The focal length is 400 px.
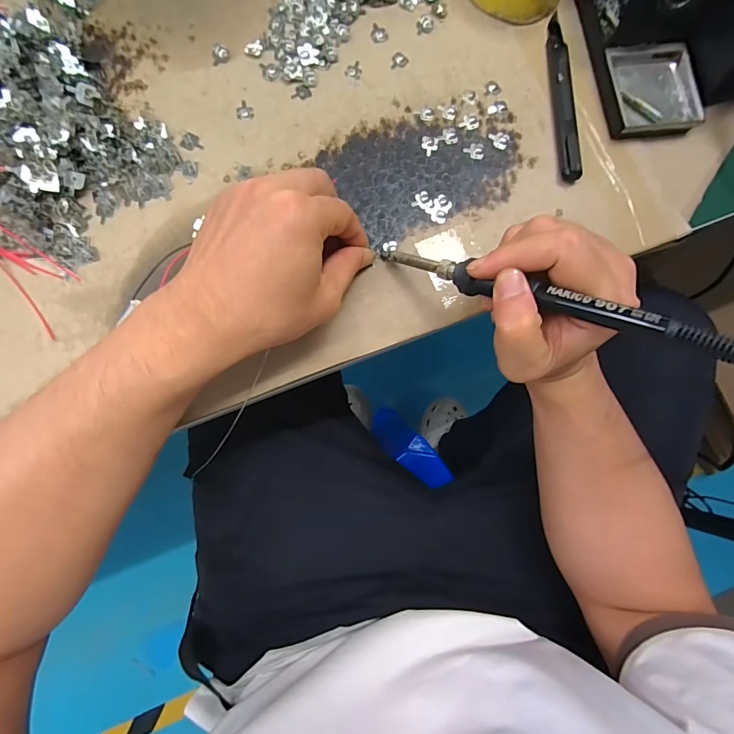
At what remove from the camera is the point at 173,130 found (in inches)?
11.38

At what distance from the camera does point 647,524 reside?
0.958ft

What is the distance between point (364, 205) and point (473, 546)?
1.041ft

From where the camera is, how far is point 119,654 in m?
0.939

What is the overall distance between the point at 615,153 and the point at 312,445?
0.353 m

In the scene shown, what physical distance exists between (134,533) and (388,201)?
1.067 metres

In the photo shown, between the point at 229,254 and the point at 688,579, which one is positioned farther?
the point at 688,579

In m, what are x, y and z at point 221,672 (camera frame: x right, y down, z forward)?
(-0.132, 0.277, 0.362)

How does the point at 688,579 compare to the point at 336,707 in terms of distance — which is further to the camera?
the point at 688,579

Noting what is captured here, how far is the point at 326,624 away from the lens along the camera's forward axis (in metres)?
0.356

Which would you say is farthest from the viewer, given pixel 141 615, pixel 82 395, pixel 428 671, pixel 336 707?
pixel 141 615

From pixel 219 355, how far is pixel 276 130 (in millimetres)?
192

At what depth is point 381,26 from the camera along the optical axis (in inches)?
12.36

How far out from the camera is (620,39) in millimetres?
306

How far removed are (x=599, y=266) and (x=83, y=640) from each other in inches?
48.77

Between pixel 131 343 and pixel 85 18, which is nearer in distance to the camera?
pixel 131 343

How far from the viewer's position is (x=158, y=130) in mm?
286

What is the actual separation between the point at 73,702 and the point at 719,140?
142.6 centimetres

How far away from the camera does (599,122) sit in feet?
1.042

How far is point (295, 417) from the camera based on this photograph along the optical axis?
1.199ft

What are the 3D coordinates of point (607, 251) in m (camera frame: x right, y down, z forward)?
(0.130, -0.063, 0.216)

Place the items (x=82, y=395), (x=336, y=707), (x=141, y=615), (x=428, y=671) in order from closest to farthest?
(x=82, y=395) < (x=336, y=707) < (x=428, y=671) < (x=141, y=615)

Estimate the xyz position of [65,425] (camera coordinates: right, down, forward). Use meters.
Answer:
(-0.149, 0.029, 0.197)
